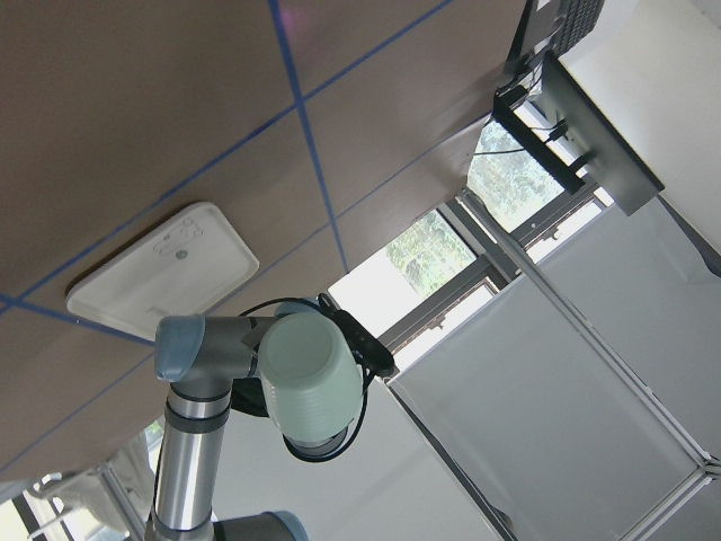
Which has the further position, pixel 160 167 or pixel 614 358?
pixel 614 358

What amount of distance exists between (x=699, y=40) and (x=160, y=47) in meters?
1.602

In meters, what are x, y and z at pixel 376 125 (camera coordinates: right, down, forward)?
(0.024, -0.215, 0.765)

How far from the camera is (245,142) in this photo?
588mm

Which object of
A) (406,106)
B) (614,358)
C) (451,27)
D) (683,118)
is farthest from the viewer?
(683,118)

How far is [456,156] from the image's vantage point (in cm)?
107.9

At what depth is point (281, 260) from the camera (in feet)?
2.866

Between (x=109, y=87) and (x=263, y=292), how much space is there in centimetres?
52.7

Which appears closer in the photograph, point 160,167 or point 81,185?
point 81,185

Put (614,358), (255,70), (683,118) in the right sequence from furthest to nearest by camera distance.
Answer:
1. (683,118)
2. (614,358)
3. (255,70)

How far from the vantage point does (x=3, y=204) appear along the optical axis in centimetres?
43.2

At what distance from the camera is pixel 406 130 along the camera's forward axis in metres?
0.843

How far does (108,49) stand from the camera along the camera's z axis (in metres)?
0.398

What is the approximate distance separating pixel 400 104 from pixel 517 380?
1.984 metres

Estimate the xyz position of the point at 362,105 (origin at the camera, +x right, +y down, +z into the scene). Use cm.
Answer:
(0.2, -22.3, 69.7)

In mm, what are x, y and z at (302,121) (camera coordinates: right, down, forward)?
(-70, -183, 632)

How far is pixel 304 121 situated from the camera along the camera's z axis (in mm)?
633

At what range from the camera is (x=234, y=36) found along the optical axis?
46.9cm

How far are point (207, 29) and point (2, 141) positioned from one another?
18.4 centimetres

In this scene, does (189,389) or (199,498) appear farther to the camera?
(199,498)

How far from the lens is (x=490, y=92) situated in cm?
96.9

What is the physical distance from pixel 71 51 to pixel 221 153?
205 mm

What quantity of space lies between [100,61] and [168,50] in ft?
0.186
